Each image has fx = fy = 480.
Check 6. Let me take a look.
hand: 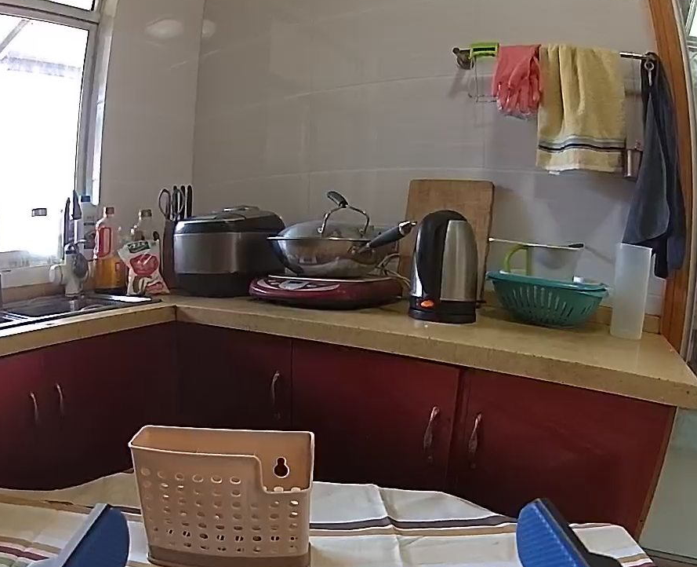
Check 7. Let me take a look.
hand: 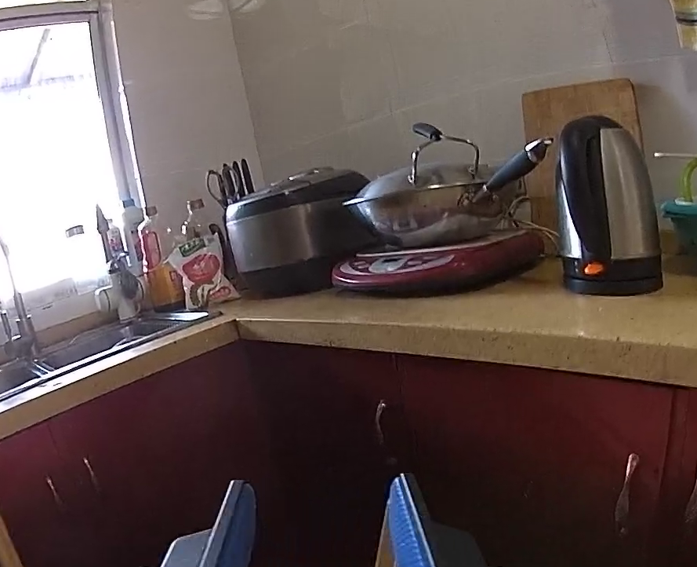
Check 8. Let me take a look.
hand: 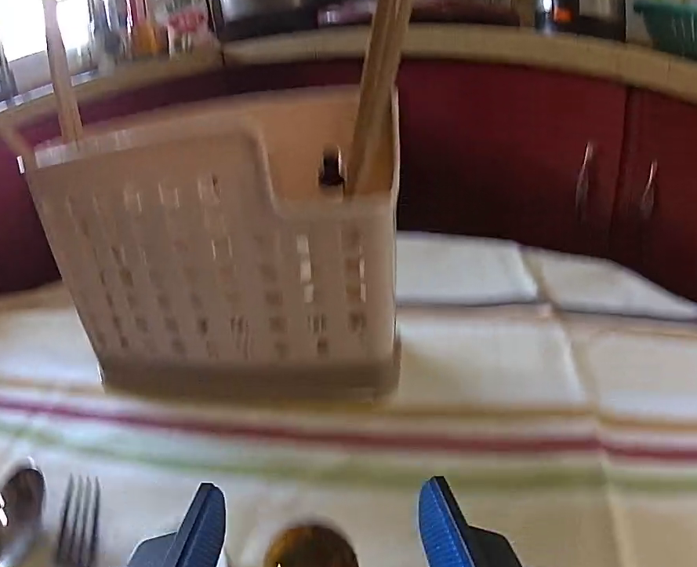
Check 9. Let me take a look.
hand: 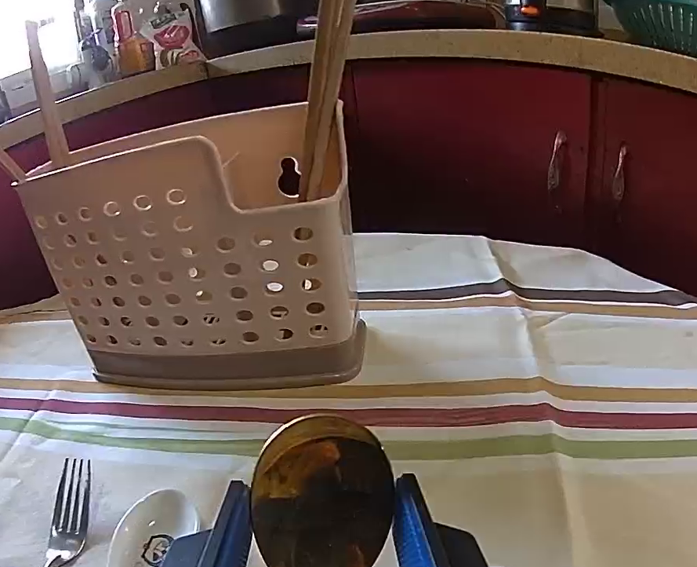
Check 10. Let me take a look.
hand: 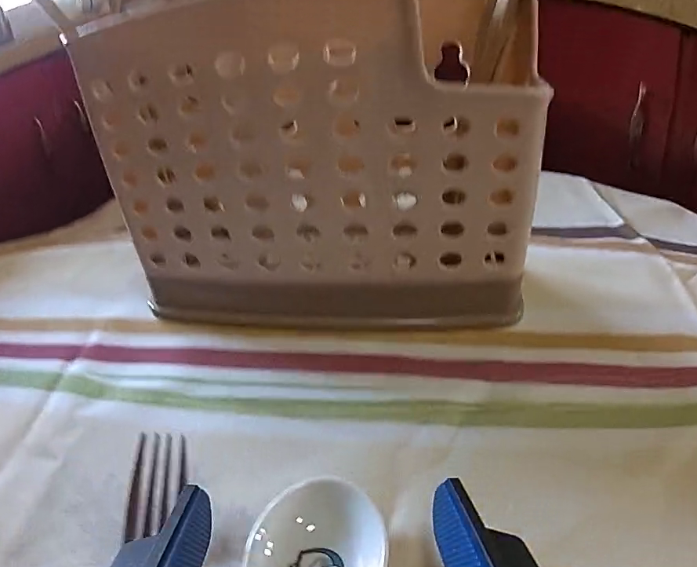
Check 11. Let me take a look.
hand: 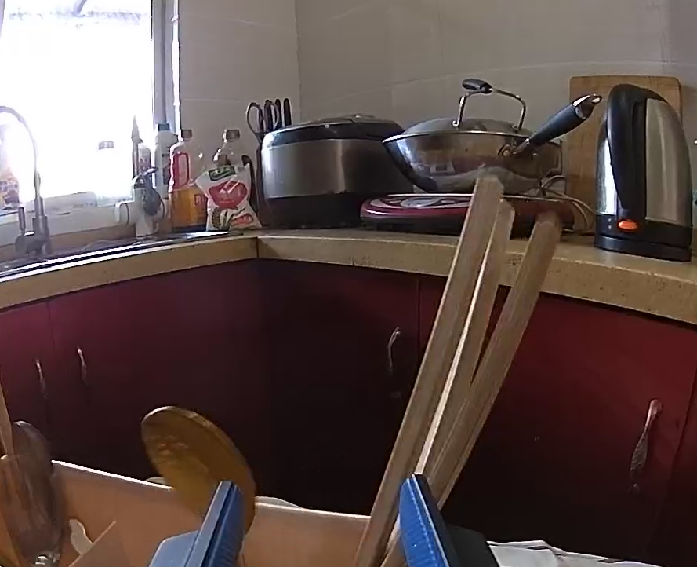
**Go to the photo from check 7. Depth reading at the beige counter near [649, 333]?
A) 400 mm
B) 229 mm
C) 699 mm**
A

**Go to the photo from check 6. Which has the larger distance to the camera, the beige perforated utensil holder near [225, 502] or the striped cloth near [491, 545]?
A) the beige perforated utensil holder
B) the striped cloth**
B

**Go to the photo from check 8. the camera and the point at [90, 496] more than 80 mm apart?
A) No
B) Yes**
B

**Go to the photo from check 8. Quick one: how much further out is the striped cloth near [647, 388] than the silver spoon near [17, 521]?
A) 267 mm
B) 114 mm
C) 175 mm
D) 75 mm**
D

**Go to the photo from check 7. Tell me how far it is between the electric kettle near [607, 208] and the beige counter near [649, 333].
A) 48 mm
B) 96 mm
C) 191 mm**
C

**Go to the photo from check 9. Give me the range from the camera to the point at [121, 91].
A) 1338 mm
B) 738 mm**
B

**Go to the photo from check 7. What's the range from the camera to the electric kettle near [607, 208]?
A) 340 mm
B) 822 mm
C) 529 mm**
C

